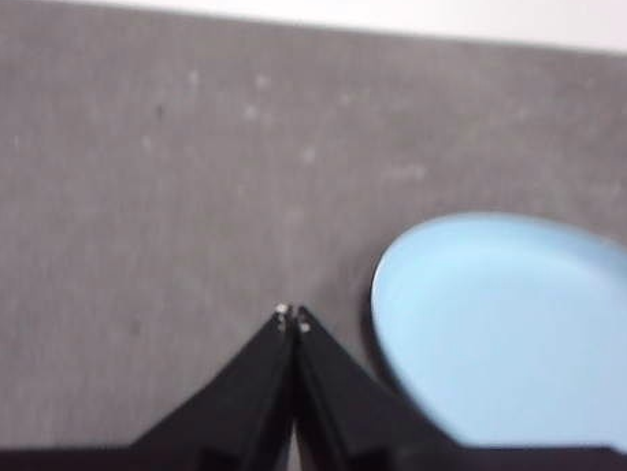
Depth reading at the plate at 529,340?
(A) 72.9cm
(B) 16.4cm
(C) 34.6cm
C
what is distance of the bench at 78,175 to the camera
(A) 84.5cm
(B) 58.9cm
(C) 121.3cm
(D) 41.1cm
D
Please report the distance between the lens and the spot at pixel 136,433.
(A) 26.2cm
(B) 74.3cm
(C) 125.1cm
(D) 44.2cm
A
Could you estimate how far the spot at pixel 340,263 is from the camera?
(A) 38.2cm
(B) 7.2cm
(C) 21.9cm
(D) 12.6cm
A
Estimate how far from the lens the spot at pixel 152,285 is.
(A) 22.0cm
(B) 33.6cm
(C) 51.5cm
B
